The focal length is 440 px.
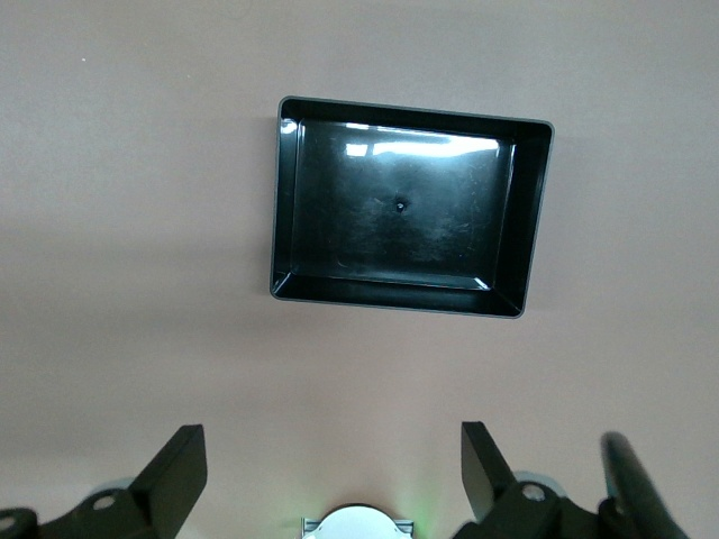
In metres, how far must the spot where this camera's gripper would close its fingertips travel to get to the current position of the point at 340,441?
0.577

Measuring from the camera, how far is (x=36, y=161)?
0.602 m

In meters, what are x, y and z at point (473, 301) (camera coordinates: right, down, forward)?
(0.153, 0.042, 0.600)

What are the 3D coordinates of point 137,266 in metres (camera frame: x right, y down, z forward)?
(-0.331, -0.007, 0.636)

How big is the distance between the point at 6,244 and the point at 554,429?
0.879 metres

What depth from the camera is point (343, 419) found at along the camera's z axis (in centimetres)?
69.0

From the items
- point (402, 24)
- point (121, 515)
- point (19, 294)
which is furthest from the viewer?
point (19, 294)

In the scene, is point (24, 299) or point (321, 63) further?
point (24, 299)

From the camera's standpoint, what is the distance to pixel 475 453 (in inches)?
5.00

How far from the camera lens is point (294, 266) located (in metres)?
0.638

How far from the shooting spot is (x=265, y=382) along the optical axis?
677 mm

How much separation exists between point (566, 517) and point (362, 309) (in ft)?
1.823

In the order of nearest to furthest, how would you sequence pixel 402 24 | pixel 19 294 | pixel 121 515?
pixel 121 515
pixel 402 24
pixel 19 294

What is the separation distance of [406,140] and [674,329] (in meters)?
0.498

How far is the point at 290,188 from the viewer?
593 millimetres

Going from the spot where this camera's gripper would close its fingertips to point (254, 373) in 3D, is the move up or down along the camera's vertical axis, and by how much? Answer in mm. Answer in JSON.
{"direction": "down", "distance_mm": 99}

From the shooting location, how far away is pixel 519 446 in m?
0.700

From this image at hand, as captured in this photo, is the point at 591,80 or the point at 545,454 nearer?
the point at 591,80

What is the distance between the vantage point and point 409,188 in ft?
2.019

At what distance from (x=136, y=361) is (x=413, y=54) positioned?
0.606m

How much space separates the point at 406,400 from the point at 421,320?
0.133m

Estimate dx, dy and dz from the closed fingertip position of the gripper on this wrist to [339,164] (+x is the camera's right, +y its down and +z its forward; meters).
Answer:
(-0.021, -0.209, 0.444)

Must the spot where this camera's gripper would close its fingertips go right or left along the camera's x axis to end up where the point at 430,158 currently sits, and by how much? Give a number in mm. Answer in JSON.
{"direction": "right", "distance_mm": 106}

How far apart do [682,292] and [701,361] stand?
119mm

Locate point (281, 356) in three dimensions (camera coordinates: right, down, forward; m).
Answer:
(-0.124, 0.131, 0.668)

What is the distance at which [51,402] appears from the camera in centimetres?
68.3

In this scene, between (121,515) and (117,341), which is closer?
(121,515)
